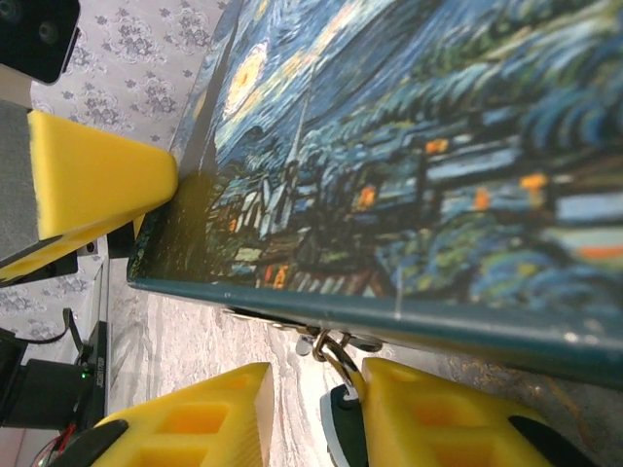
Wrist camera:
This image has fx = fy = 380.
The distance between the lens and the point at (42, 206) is 3.9 in.
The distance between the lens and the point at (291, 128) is 2.8 in.
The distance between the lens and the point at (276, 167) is 2.7 in.
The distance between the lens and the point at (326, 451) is 5.2 in.
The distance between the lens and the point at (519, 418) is 2.5 in.
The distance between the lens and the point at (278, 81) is 3.3 in.
